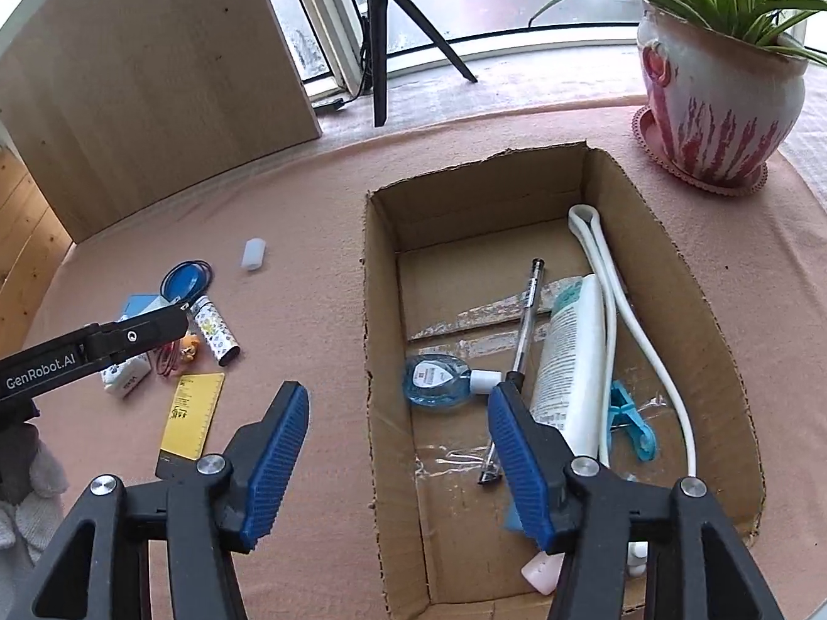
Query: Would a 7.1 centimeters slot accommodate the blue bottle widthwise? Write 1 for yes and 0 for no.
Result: 1
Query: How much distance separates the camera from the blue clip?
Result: Around 17.3 centimeters.
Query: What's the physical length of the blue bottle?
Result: Around 5.5 centimeters.
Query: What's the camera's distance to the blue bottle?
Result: Around 21.2 centimeters.
